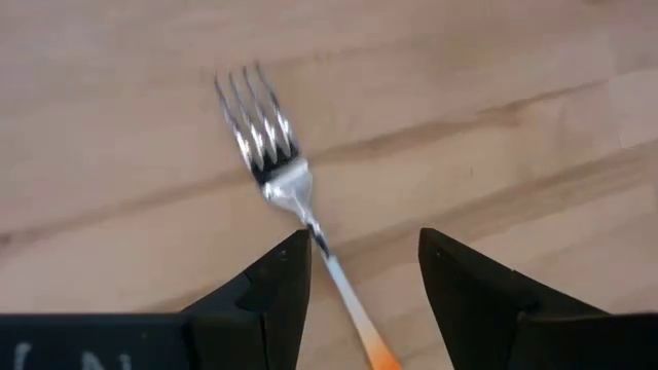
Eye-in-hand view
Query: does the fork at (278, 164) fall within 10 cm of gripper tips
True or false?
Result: True
